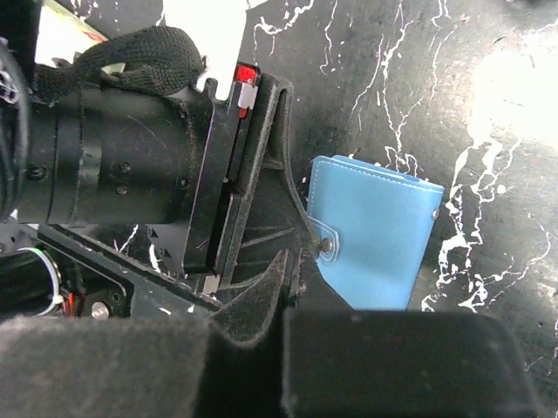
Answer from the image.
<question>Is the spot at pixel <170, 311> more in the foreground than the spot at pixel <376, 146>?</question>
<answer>no</answer>
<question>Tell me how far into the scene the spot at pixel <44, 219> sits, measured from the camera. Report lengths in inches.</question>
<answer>5.5 inches</answer>
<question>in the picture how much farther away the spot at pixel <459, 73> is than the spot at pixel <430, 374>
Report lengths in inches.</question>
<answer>6.9 inches</answer>
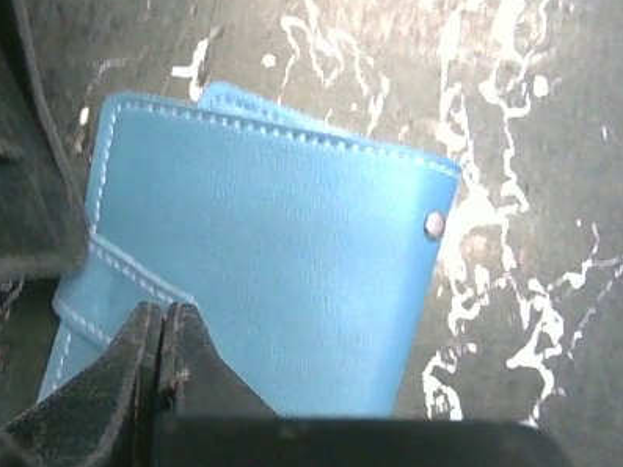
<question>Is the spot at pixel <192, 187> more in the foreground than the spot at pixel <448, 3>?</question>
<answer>yes</answer>
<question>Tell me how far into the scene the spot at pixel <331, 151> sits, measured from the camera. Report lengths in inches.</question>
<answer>6.0 inches</answer>
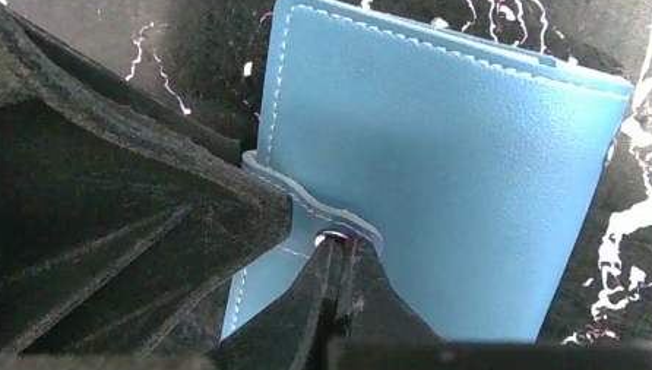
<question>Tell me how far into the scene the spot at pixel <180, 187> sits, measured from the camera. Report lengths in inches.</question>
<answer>4.8 inches</answer>
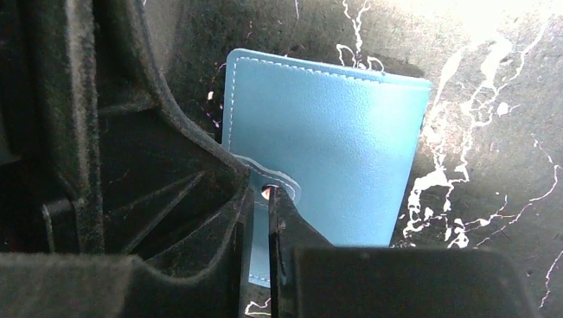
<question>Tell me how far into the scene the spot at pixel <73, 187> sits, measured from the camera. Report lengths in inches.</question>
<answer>2.7 inches</answer>
